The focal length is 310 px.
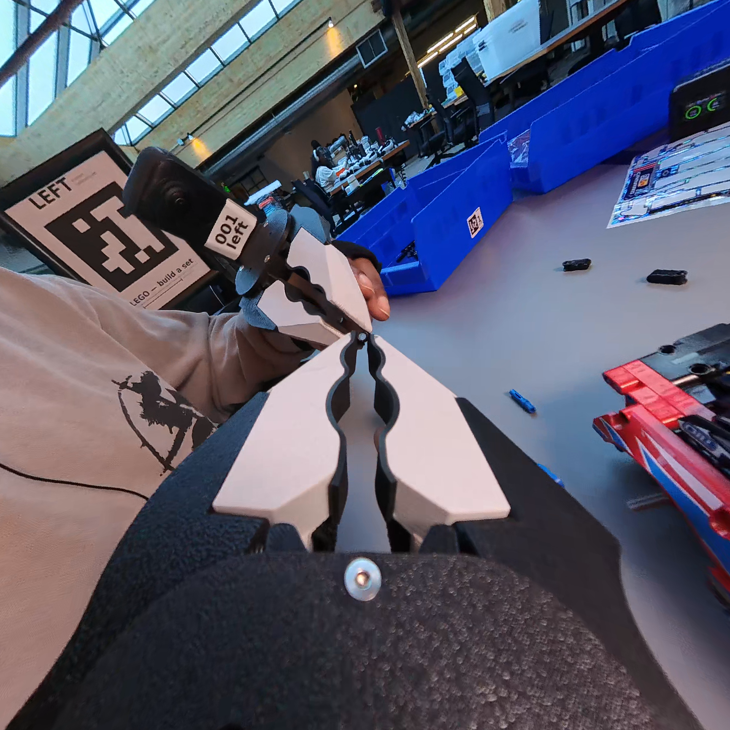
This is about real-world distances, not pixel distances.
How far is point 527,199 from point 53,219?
0.842m

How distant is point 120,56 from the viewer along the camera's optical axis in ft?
12.938

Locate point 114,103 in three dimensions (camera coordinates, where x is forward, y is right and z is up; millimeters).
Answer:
(4129, -3375, 3519)

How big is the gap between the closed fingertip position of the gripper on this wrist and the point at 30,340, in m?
0.287

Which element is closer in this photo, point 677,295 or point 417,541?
point 417,541

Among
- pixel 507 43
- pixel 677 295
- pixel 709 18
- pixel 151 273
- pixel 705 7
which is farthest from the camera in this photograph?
pixel 507 43

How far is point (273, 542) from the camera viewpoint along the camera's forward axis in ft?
0.190

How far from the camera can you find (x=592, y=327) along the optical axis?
0.243 m

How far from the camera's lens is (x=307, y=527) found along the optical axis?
70mm

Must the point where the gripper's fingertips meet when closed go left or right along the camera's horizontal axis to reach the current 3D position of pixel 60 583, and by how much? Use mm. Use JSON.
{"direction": "left", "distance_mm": 169}

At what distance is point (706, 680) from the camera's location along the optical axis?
0.106m

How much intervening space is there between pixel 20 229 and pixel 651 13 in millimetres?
4212

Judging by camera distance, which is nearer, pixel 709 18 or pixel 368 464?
pixel 368 464

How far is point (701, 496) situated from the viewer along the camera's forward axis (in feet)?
0.351

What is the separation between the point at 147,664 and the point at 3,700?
19.8cm

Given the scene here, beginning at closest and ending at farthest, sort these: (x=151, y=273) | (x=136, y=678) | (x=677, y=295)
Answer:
1. (x=136, y=678)
2. (x=677, y=295)
3. (x=151, y=273)

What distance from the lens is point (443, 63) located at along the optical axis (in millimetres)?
4172

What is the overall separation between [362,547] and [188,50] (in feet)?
20.202

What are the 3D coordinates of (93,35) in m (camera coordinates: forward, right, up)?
(4.256, -3.770, 4.573)

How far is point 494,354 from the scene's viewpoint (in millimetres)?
277

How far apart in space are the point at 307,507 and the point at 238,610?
0.074 feet

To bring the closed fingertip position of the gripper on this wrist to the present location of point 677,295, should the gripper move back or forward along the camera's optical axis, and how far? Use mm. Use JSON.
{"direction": "forward", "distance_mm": 72}

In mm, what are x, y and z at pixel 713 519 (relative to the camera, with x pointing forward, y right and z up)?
(103, 118, -52)

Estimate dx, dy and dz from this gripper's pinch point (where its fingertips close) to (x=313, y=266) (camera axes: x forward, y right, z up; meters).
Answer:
(0.031, -0.031, 0.045)

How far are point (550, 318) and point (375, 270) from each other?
167 millimetres

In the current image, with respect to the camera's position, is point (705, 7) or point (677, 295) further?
point (705, 7)

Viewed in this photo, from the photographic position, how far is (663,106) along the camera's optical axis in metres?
0.422
